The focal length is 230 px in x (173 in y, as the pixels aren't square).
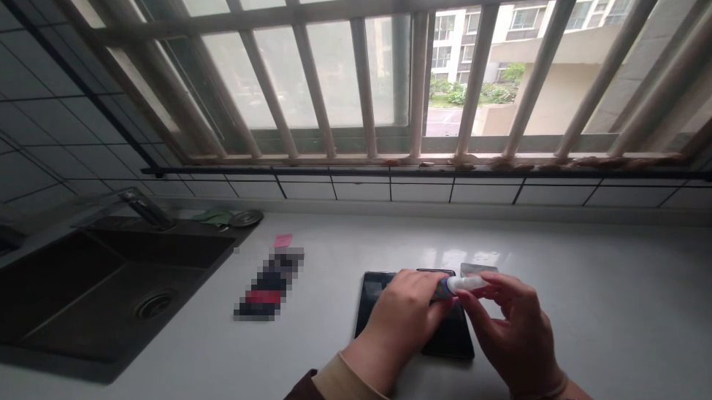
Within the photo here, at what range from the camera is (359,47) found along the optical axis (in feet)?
1.218

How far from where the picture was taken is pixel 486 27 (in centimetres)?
31.8

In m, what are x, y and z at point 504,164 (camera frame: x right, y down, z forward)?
(0.326, -0.102, 0.484)

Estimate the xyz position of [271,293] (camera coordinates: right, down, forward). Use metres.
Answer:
(-0.149, 0.222, 0.458)

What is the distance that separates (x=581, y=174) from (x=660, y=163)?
135 millimetres

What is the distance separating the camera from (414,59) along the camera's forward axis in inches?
14.62

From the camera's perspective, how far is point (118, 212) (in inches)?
25.22

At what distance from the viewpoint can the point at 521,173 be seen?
0.491 meters

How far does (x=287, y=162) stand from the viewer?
0.601 m

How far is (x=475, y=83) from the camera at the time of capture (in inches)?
14.71

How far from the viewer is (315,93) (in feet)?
1.471

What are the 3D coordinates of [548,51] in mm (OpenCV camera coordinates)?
(304, -312, 319)

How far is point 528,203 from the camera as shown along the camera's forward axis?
21.91 inches

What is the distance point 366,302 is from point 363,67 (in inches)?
22.27
